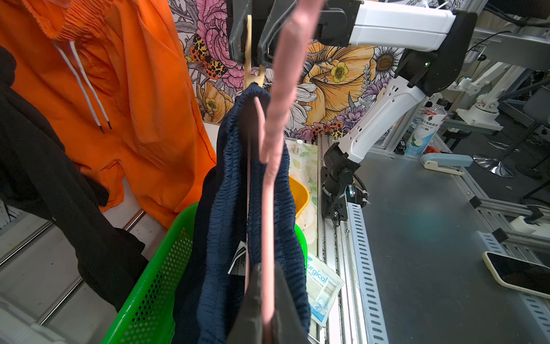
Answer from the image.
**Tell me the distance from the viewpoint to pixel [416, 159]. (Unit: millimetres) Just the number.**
773

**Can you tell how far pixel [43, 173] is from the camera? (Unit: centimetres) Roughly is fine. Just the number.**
16

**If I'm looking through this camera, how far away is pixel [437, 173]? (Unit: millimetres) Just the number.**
728

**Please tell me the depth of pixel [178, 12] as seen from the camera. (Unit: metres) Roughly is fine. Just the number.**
0.67

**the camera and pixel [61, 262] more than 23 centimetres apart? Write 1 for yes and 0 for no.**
1

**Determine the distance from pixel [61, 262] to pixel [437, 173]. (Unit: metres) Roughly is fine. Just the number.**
1.13

